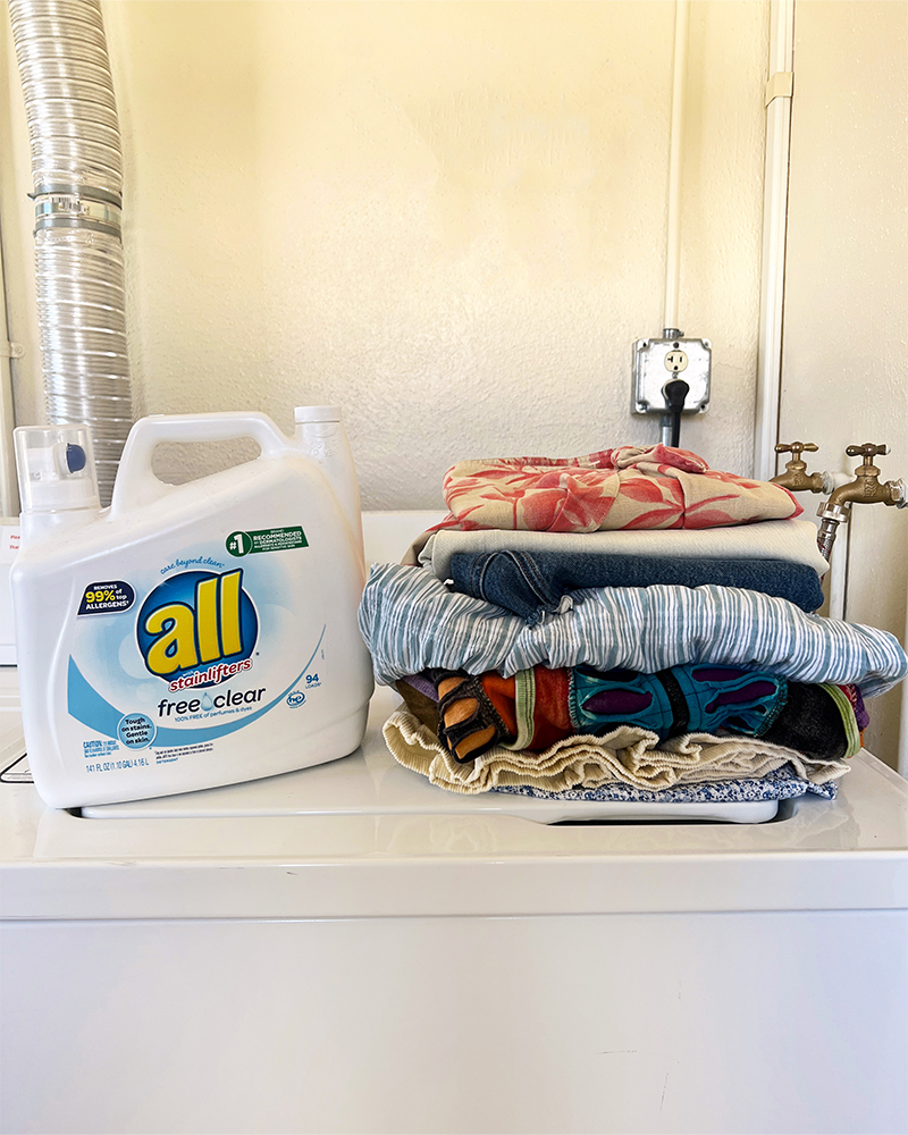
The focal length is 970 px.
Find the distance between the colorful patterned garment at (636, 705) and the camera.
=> about 70 cm
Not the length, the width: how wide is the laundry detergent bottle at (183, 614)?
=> about 29 cm
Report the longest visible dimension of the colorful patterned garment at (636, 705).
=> about 33 cm
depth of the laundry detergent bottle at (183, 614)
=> about 73 cm
